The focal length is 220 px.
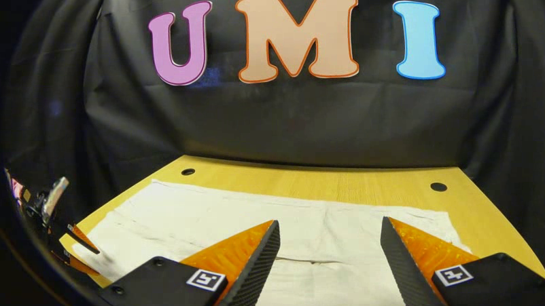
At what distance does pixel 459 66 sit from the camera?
418mm

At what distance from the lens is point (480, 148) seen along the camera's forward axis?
1.697 ft

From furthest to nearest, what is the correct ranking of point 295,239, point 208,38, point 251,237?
point 208,38
point 295,239
point 251,237

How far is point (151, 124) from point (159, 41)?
0.31 meters

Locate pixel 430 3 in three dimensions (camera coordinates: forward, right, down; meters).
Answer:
(0.370, 0.437, -0.505)

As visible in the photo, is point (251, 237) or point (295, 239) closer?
point (251, 237)

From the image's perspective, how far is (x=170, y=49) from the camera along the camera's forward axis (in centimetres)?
54.9

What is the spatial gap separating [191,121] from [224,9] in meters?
0.39

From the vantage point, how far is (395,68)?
47.4cm

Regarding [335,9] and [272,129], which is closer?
[335,9]

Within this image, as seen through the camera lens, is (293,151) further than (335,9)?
Yes

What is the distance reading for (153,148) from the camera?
2.412 ft

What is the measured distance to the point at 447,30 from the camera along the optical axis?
39.1 centimetres

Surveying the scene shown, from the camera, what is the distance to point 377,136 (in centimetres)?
56.8

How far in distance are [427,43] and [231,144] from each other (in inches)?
27.16

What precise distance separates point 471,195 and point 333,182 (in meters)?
0.42

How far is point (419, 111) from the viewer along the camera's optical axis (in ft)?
1.67

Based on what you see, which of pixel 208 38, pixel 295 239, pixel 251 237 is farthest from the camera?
pixel 208 38

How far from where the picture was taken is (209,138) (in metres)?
0.69

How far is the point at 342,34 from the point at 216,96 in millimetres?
398

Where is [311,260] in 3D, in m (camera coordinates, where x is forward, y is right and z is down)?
(0.337, 0.055, 0.216)

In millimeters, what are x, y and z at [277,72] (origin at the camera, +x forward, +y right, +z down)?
(538, 6, -238)

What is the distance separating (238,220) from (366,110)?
0.46m
